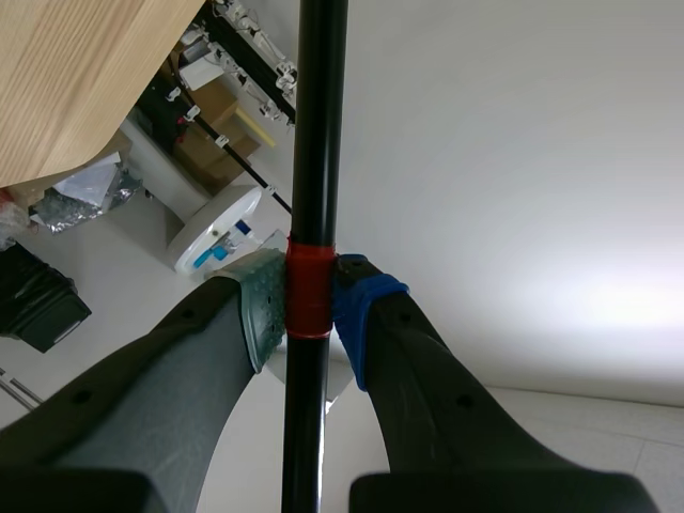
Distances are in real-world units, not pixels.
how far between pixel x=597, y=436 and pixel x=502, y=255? 0.92 m
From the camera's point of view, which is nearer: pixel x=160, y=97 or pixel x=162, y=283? Pixel x=160, y=97, it seems.
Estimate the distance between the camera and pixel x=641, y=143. That's 1.14 m.
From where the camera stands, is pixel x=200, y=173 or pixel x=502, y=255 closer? Pixel x=502, y=255.
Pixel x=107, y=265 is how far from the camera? Looks like 2.08 m.
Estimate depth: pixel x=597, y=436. Approximately 1.83 m.
